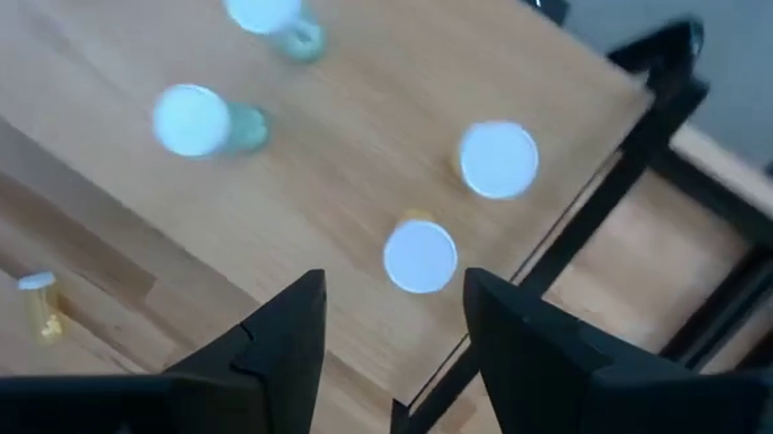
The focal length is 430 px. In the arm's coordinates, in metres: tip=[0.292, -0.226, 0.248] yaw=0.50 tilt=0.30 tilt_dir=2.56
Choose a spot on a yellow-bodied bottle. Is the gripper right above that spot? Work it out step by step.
Yellow-bodied bottle: at (421, 256)
Going straight down, the gripper lands at: (409, 252)
Offset right in the image ~ 0.005 m
Offset up in the image ~ -0.002 m
Image right, in the arm's axes = (cos(yaw), sin(yaw)) = (cos(0.50), sin(0.50)) = (0.878, 0.479)
Image up, in the arm's axes = (-sin(yaw), cos(yaw)) = (-0.479, 0.878)
Move = offset right * image right + offset up * image up = 0.005 * (0.878, 0.479) + (-0.002) * (-0.479, 0.878) = (0.005, 0.001) m
New position = tip + move = (0.292, -0.226) + (0.005, 0.001) = (0.297, -0.225) m
Length of the move = sqrt(0.005**2 + 0.001**2) = 0.005 m
Lined up (within 0.02 m)? 0.005 < 0.02, so yes
